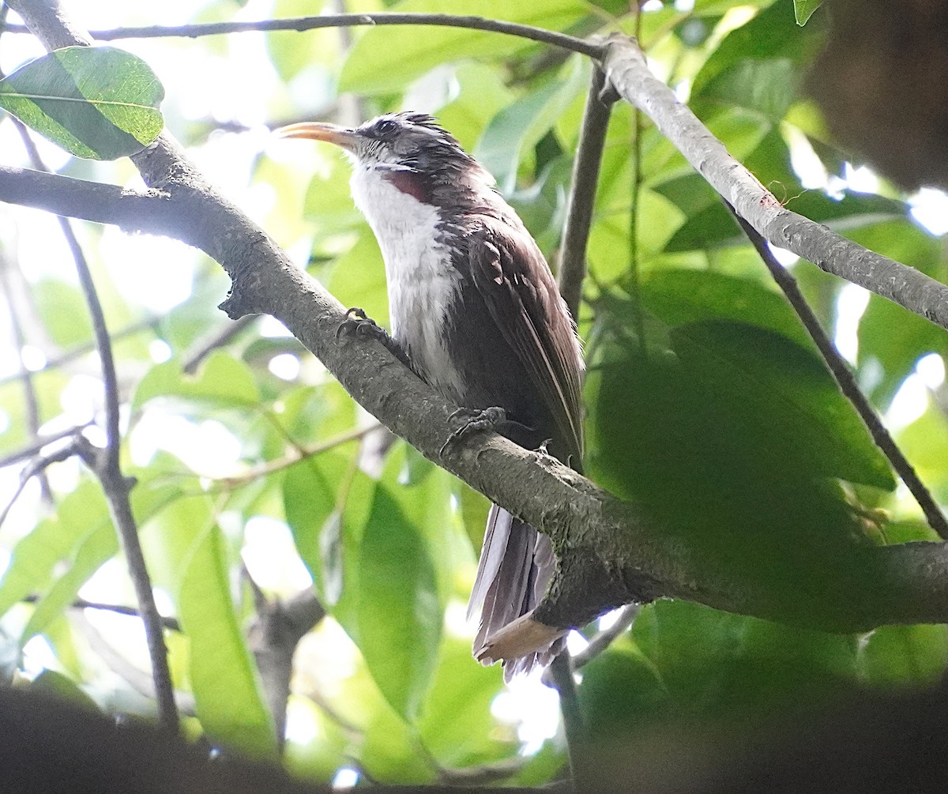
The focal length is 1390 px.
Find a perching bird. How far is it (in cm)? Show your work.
Location: (471, 329)
Edges: (407, 113), (554, 655)
Size in the image = √((554 − 407)² + (655 − 113)²) = 562 px
Physical size ≈ 19.4 cm
Distance from the camera = focal length × physical size / size in the image = 1390 × 19.4 / 562 = 48.0 cm
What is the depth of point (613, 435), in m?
0.253
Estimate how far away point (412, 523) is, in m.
0.467
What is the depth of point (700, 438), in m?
0.251
